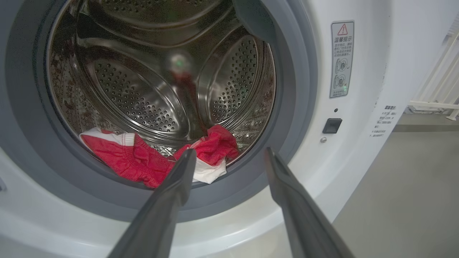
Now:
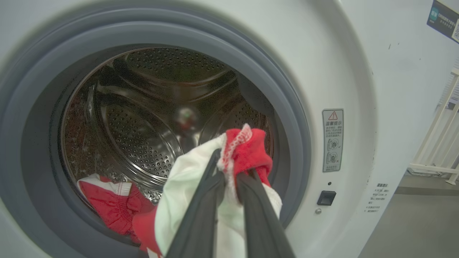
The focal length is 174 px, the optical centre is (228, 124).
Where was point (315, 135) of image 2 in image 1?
[322, 56]
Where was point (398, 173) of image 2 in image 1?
[407, 96]
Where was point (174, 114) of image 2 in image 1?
[165, 63]
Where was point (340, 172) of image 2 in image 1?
[347, 97]
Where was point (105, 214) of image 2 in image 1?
[114, 164]
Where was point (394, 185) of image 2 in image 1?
[401, 109]
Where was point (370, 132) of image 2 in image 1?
[384, 47]
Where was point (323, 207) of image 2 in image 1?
[328, 135]
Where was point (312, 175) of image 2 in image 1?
[318, 102]
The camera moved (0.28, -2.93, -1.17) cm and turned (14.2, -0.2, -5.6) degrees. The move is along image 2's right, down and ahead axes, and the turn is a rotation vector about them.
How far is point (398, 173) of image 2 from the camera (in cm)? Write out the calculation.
In image 1: (407, 96)
Lens distortion: too large to triangulate
Depth by eye ≈ 22.2 cm
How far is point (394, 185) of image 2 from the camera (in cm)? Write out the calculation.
In image 1: (401, 109)
Lens distortion: too large to triangulate
Depth by eye ≈ 22.8 cm
